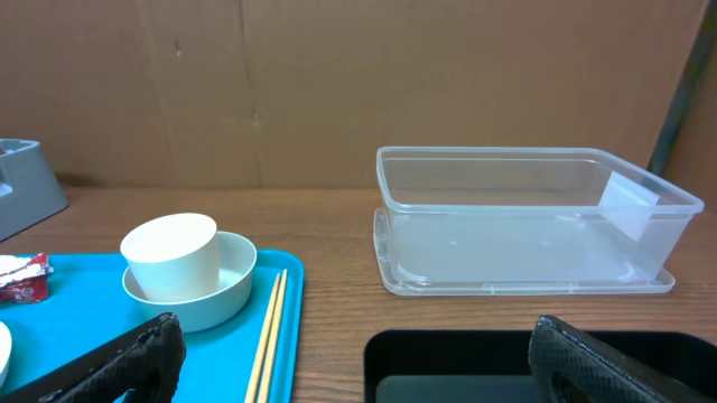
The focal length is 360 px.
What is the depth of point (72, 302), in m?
0.369
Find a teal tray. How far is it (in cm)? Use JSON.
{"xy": [61, 326], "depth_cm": 33.9}
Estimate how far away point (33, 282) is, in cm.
36.4
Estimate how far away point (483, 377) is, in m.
0.286
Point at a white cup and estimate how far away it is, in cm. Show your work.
Position in the image: (168, 247)
Edges: (167, 216), (172, 301)
Apparent size = √((172 - 167)² + (301 - 216)²) = 85 px
Real size ≈ 7.9 cm
Depth = focal length · real size / apparent size = 360 · 7.9 / 85 = 33.5 cm
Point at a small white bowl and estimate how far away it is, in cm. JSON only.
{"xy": [203, 312], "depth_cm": 32.0}
